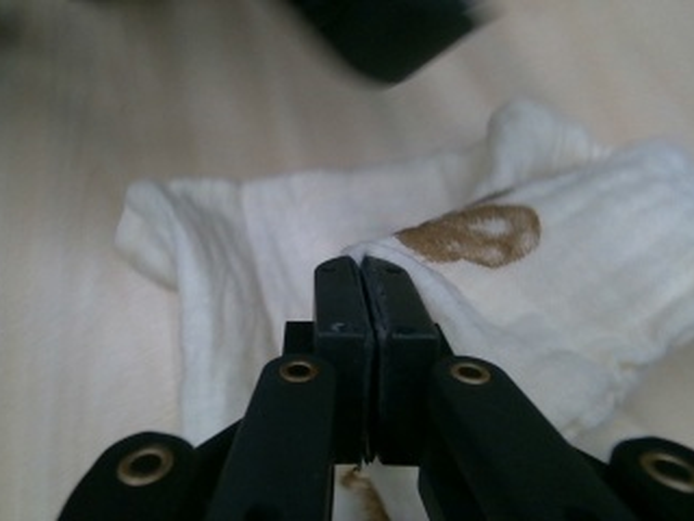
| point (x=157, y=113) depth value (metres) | 0.18 |
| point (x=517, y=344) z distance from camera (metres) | 0.09 |
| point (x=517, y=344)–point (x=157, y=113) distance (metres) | 0.16 |
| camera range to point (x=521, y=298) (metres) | 0.09 |
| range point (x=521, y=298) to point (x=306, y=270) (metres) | 0.07 |
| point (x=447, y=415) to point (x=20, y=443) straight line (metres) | 0.13 |
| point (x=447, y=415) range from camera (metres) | 0.06 |
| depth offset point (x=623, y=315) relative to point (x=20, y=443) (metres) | -0.04 |
